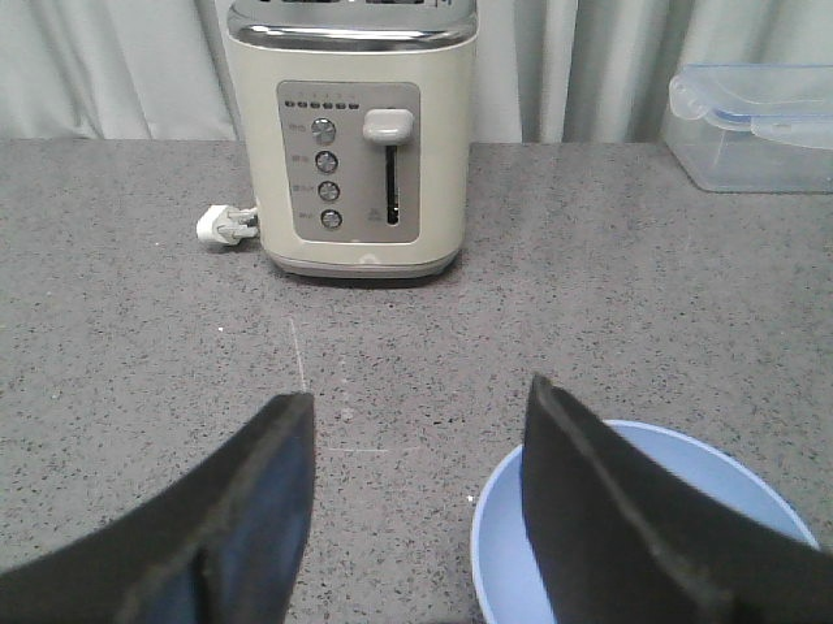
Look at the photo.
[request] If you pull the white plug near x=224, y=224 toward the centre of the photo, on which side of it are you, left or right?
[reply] Right
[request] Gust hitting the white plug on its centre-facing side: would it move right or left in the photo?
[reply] Left
